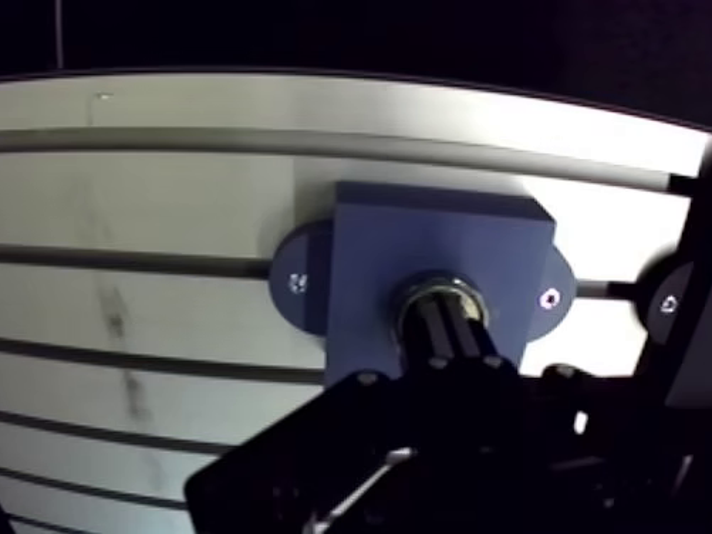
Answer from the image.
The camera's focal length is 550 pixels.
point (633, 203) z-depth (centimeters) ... 19.8
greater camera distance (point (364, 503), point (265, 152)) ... point (265, 152)
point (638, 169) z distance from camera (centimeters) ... 19.9
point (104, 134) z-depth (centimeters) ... 18.8
